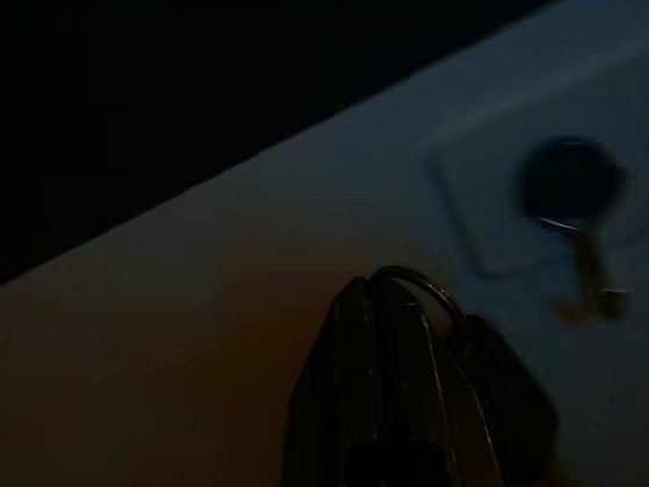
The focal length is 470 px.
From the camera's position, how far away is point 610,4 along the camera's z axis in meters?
0.108

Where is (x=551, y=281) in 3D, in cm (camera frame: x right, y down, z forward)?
(5.8, 1.0, 11.8)

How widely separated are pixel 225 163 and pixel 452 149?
6.9 cm

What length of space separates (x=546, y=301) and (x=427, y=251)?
0.033 m

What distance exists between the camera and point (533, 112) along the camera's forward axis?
115 mm

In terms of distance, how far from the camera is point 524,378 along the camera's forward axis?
0.095m

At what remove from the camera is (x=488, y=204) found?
121 mm

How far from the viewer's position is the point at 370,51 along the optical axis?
12.8cm

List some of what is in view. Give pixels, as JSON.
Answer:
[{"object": "key ring", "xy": [418, 288]}]

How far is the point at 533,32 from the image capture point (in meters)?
0.114

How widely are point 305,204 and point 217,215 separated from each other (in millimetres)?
31

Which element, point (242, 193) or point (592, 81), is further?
point (242, 193)

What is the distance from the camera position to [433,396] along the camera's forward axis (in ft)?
0.235

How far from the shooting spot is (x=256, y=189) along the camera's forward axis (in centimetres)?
14.6

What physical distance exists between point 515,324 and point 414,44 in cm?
7.9

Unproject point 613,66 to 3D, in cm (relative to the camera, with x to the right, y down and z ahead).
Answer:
(6.9, -4.2, 10.9)
